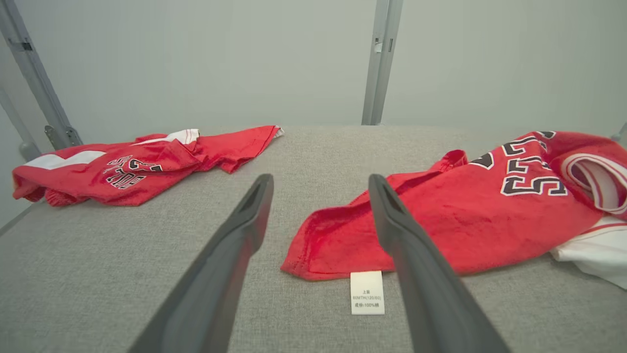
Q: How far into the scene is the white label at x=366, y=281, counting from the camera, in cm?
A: 19.4 centimetres.
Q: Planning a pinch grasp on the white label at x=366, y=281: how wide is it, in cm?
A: 2.6 centimetres.
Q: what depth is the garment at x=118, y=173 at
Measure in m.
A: 0.271 metres.
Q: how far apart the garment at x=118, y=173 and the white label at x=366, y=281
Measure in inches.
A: 11.6 inches.
